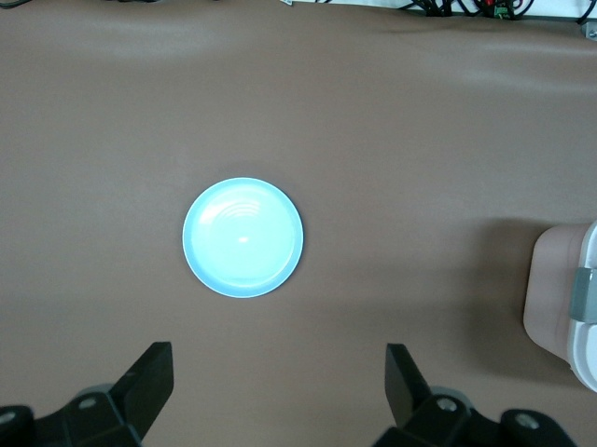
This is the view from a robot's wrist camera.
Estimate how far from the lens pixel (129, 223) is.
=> Approximately 571 millimetres.
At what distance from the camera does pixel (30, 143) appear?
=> Approximately 570 millimetres.
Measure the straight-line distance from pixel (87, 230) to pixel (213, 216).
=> Approximately 203 millimetres.
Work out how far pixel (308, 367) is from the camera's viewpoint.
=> Approximately 575 millimetres.
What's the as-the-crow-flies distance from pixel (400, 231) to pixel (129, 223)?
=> Approximately 433 millimetres.
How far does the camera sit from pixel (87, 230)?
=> Approximately 570 millimetres.
